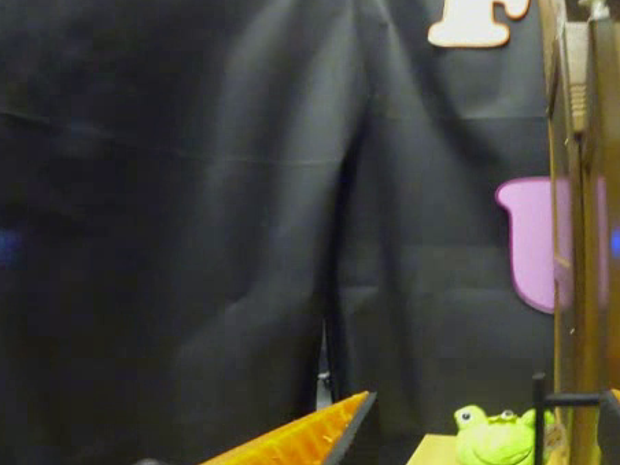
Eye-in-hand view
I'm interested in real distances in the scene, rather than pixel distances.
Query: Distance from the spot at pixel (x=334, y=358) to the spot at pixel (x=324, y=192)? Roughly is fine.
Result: approx. 338 mm
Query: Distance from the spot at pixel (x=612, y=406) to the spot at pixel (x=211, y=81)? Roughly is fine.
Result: approx. 611 mm
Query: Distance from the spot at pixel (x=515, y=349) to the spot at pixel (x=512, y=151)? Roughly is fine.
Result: approx. 405 mm
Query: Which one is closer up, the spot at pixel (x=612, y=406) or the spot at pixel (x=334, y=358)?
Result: the spot at pixel (x=612, y=406)
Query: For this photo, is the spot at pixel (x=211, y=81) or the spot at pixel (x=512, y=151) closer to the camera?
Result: the spot at pixel (x=211, y=81)
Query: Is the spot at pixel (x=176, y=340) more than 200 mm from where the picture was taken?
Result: yes
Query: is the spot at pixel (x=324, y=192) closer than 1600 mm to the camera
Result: yes
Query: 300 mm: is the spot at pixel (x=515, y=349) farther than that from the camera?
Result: yes
